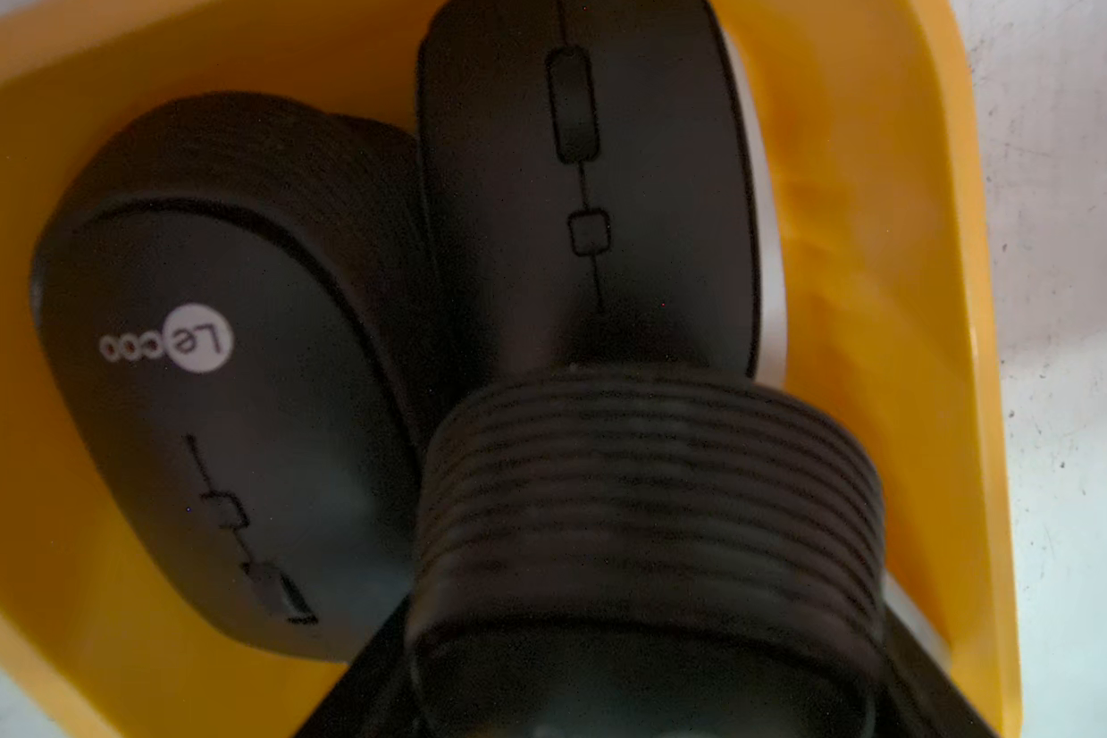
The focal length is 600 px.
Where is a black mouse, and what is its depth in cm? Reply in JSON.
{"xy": [234, 302], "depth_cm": 8.2}
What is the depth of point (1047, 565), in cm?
24.1
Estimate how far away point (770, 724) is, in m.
0.064
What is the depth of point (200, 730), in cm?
10.2
